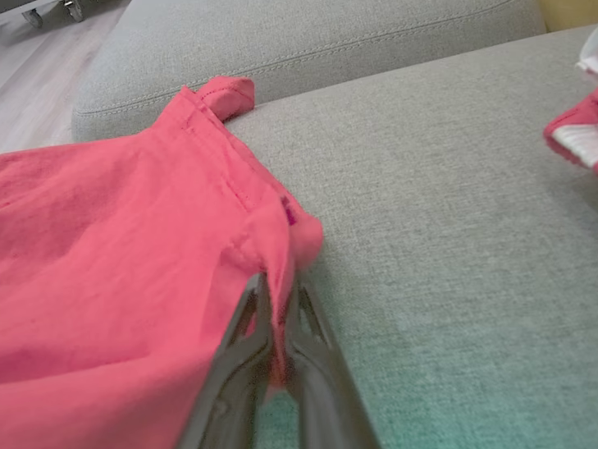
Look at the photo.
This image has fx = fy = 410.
> The spot at x=149, y=314 or the spot at x=597, y=366, farther from camera?
a: the spot at x=149, y=314
b: the spot at x=597, y=366
a
> What depth would a depth sensor at the camera report for the spot at x=3, y=335?
a: 23 centimeters
b: 64 centimeters
c: 38 centimeters
d: 14 centimeters
d
> Quick one: depth of the spot at x=2, y=122?
a: 543 centimeters
b: 72 centimeters
c: 277 centimeters
d: 142 centimeters
d
> is the spot at x=170, y=73 behind the spot at x=435, y=333 depth-wise
a: No
b: Yes
b
